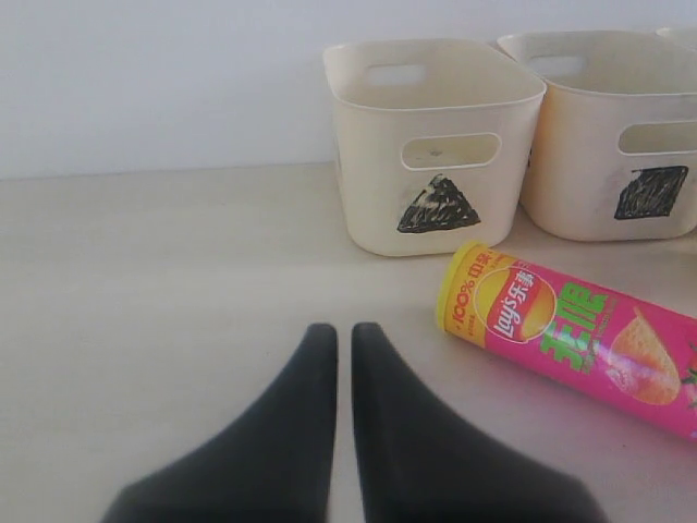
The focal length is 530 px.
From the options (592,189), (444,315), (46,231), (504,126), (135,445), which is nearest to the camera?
(135,445)

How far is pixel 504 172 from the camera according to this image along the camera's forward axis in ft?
1.47

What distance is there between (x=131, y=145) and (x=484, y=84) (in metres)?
0.42

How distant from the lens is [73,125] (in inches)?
25.31

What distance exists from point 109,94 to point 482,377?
521 mm

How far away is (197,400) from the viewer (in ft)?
1.16

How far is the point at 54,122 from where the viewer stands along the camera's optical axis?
639 mm

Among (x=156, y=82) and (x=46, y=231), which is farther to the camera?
(x=156, y=82)

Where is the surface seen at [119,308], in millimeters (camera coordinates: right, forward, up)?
(-185, 440, -59)

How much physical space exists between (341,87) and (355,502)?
1.462ft

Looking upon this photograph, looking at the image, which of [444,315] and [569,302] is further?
[444,315]

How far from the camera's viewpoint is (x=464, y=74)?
60.9cm

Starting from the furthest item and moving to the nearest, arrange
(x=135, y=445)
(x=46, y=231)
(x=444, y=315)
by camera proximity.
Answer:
(x=46, y=231) → (x=444, y=315) → (x=135, y=445)

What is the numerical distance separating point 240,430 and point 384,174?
0.38 m

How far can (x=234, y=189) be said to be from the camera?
2.066 feet

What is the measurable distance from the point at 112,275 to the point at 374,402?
0.45 meters

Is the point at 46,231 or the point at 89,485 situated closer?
the point at 89,485

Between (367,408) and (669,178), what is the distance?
0.46 m

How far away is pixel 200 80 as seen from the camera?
62.6cm

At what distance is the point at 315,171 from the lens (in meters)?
0.67

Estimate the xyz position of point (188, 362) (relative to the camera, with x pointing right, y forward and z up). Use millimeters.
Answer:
(-113, 385, -89)

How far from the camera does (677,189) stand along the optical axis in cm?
45.9

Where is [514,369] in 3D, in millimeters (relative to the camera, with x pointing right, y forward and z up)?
(116, 370, -91)
